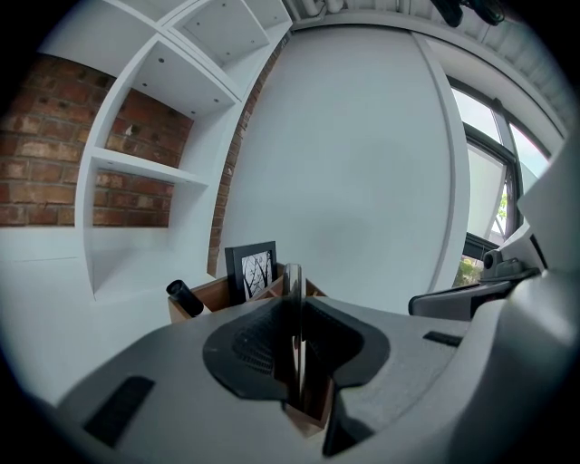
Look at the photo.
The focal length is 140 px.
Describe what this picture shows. A wide-angle view from a gripper's camera shows a room with white shelves against a brick wall, a pale panel, a window on the right, and a wooden box near a framed picture of bare branches and a black cylindrical object.
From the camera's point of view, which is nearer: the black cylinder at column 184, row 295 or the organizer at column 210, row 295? The black cylinder
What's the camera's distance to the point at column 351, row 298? 20 inches
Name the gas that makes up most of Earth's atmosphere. Nitrogen makes up most of Earth's atmosphere.
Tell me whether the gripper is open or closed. The gripper looks closed or nearly closed, with its fingers close together.
